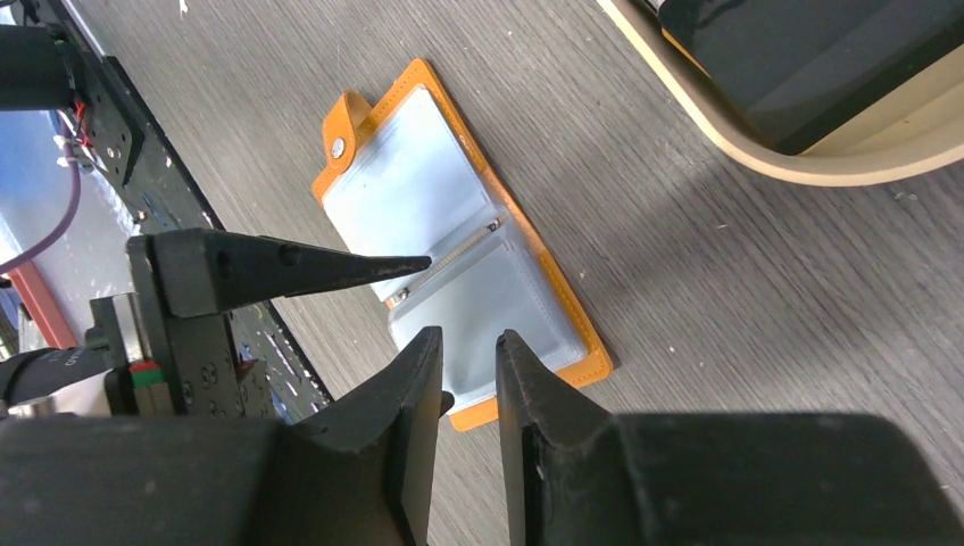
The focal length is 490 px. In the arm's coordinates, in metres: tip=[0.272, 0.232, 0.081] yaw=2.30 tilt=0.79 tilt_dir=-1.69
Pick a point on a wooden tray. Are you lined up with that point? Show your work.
Wooden tray: pixel (888, 159)
Where the gripper would land if lowered straight down: (560, 280)
Error right in the picture ~ 0.092 m
Error up in the picture ~ 0.055 m
Picture right, in the arm's axes = (cos(yaw), sin(yaw)) = (cos(2.30), sin(2.30)) = (-0.666, 0.746)
Picture up, in the arm's axes = (-sin(yaw), cos(yaw)) = (-0.746, -0.666)
Move = error right * picture right + error up * picture up = 0.092 * (-0.666, 0.746) + 0.055 * (-0.746, -0.666) = (-0.102, 0.032) m
New position = tip + move = (0.272, 0.232) + (-0.102, 0.032) = (0.170, 0.264) m
Length of the move = sqrt((-0.102)**2 + 0.032**2) = 0.107 m
Lined up (within 0.02 m)? 0.107 >= 0.02, so no
